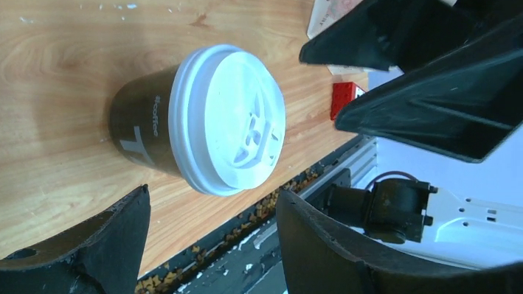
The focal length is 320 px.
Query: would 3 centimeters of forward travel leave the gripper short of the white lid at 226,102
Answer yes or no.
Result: Yes
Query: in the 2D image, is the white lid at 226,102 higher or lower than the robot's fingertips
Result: Higher
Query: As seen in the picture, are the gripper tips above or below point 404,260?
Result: Above
